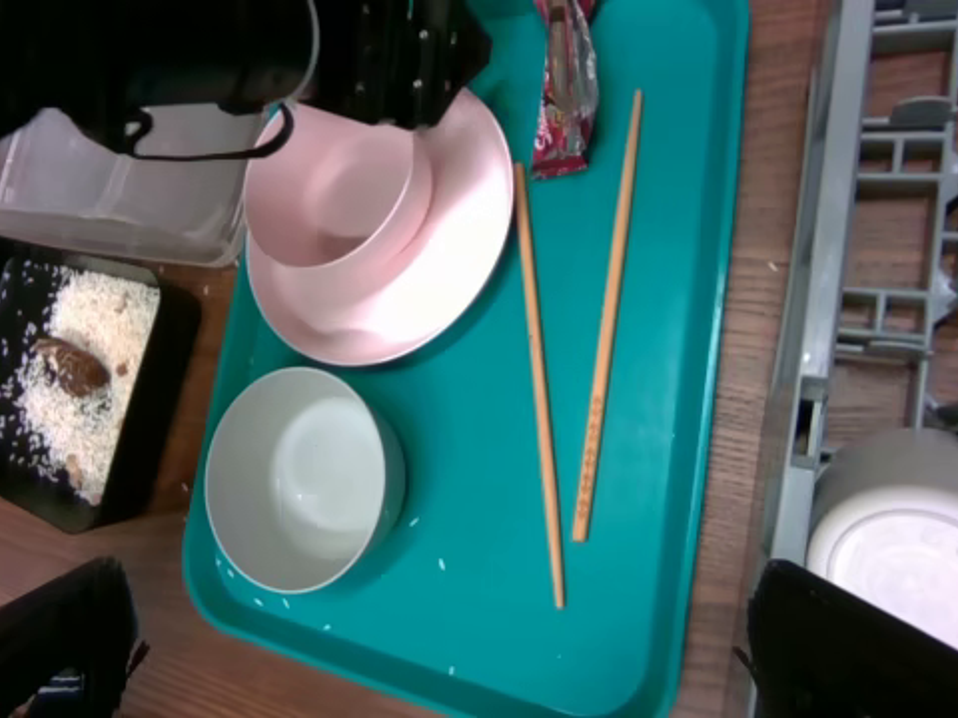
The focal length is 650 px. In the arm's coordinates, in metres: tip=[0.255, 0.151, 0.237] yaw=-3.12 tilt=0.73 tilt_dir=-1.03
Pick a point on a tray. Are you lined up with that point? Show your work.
Tray: at (438, 627)
Spot straight below the gripper: (644, 515)
Error right in the picture ≈ -0.110 m
Error up in the picture ≈ -0.062 m
Picture right, in the arm's axes = (cos(yaw), sin(yaw)) = (cos(-3.12), sin(-3.12)) = (-1.000, -0.022)
Picture up, in the arm's axes = (-sin(yaw), cos(yaw)) = (0.022, -1.000)
Move = error right · picture right + error up · picture up = -0.110 · (-1.000, -0.022) + (-0.062) · (0.022, -1.000) = (0.109, 0.064) m
New position = tip + move = (0.255, 0.151) + (0.109, 0.064) = (0.364, 0.215) m
Length of the move = √(0.109² + 0.064²) = 0.126 m
Lined up (within 0.02 m)? 0.126 ≥ 0.02, so no
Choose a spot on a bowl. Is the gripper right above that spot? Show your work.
Bowl: at (306, 465)
Spot straight below the gripper: (644, 515)
Error right in the picture ≈ -0.199 m
Error up in the picture ≈ 0.024 m
Picture right, in the arm's axes = (cos(yaw), sin(yaw)) = (cos(-3.12), sin(-3.12)) = (-1.000, -0.022)
Picture up, in the arm's axes = (-sin(yaw), cos(yaw)) = (0.022, -1.000)
Move = error right · picture right + error up · picture up = -0.199 · (-1.000, -0.022) + 0.024 · (0.022, -1.000) = (0.200, -0.020) m
New position = tip + move = (0.255, 0.151) + (0.200, -0.020) = (0.455, 0.131) m
Length of the move = √(0.200² + (-0.020)²) = 0.201 m
Lined up (within 0.02 m)? 0.201 ≥ 0.02, so no
